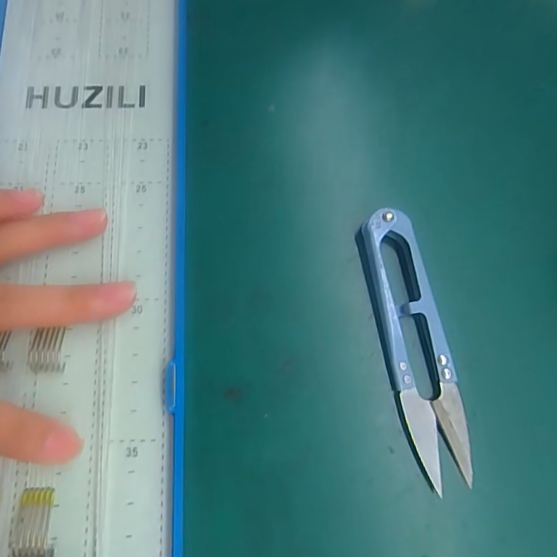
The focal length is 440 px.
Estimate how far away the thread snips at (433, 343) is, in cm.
16.6
